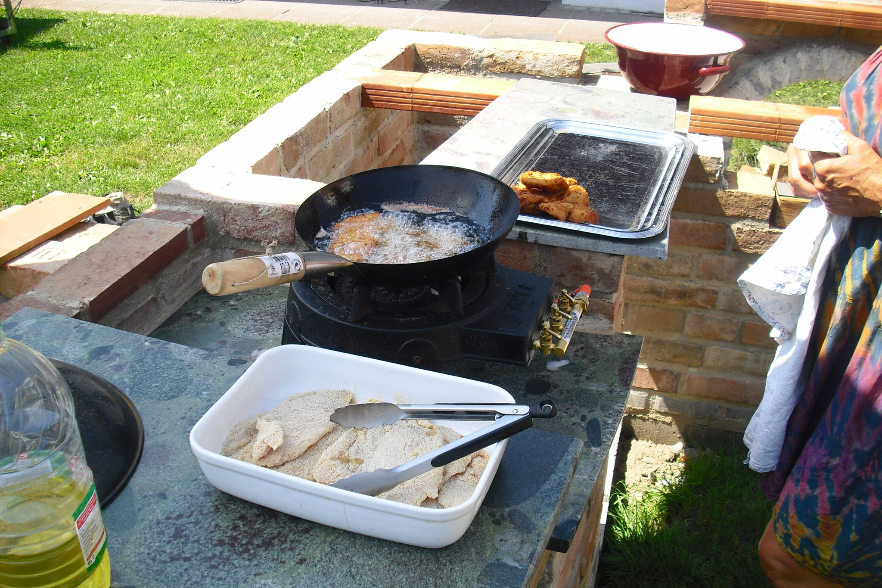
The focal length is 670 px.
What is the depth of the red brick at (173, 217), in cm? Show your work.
Edge pixels: (152, 210), (205, 238)
True span ≈ 20.7 cm
Span in pixels = √((205 - 152)² + (238 - 210)²) = 60 px
Distance from the camera = focal length · true span / span in pixels = 670 · 20.7 / 60 = 231.2 cm
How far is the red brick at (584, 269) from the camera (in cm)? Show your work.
Edge pixels: (547, 265), (622, 275)
True span ≈ 23.5 cm
Span in pixels = √((622 - 547)² + (275 - 265)²) = 76 px
Distance from the camera = focal length · true span / span in pixels = 670 · 23.5 / 76 = 207.2 cm
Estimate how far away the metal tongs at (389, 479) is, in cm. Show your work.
Edge pixels: (330, 418), (556, 412)
True span ≈ 38.7 cm
Span in pixels = √((556 - 330)² + (418 - 412)²) = 226 px
Distance from the camera = focal length · true span / span in pixels = 670 · 38.7 / 226 = 114.7 cm
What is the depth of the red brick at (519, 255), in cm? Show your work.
Edge pixels: (495, 252), (537, 260)
True span ≈ 13.6 cm
Span in pixels = √((537 - 495)² + (260 - 252)²) = 43 px
Distance from the camera = focal length · true span / span in pixels = 670 · 13.6 / 43 = 211.9 cm
